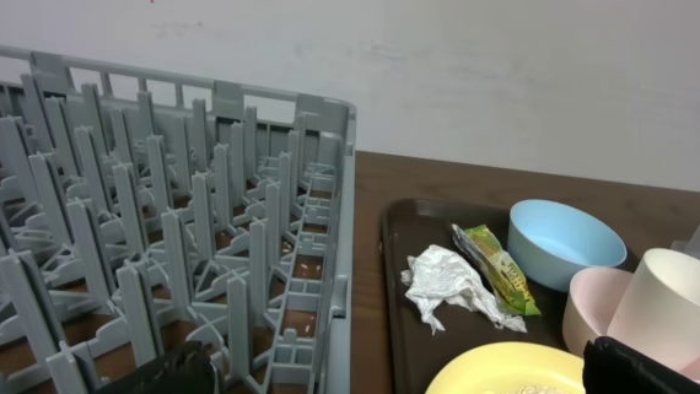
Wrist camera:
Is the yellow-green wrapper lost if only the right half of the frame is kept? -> no
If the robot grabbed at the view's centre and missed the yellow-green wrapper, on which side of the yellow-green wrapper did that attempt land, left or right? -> left
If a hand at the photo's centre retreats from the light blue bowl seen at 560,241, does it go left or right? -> left
